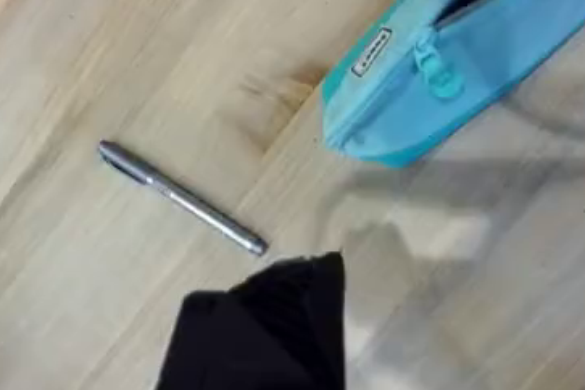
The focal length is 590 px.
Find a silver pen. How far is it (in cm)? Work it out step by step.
Location: (116, 155)
Edge pixels: (98, 145), (267, 249)
Size in pixels = sqrt((267 - 98)^2 + (249 - 145)^2) = 198 px
Physical size ≈ 14.3 cm
Distance from the camera = focal length * physical size / size in pixels = 590 * 14.3 / 198 = 42.6 cm
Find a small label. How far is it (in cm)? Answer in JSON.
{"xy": [360, 65], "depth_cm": 35.1}
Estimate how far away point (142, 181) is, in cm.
41.6
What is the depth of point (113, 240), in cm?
42.7
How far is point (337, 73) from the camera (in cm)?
36.9
